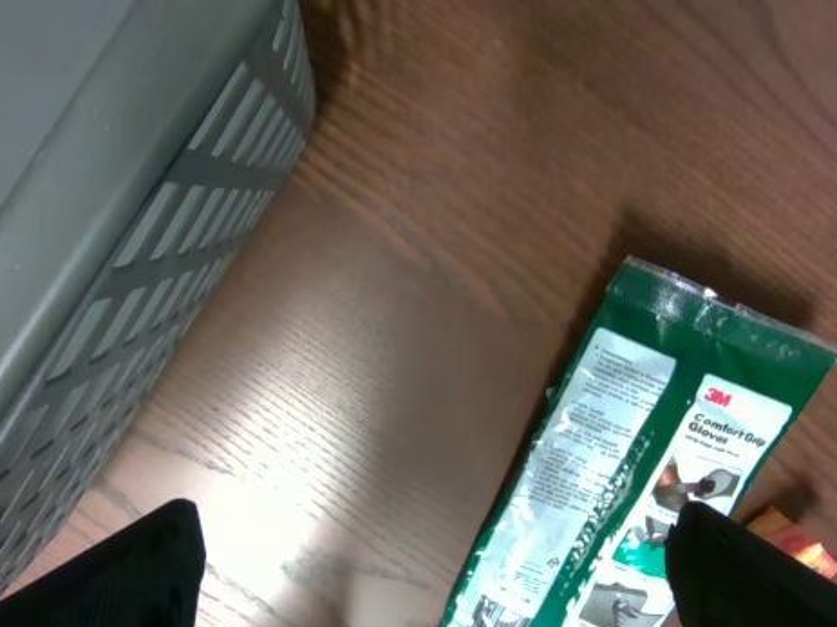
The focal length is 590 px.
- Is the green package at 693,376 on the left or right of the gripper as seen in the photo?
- Right.
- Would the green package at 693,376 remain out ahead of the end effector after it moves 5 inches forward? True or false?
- True.
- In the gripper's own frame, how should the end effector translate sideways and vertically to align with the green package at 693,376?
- Right: 6.0 inches, then down: 4.1 inches.
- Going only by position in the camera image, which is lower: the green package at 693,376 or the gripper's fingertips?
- The gripper's fingertips.
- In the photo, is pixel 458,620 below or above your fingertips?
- Below.
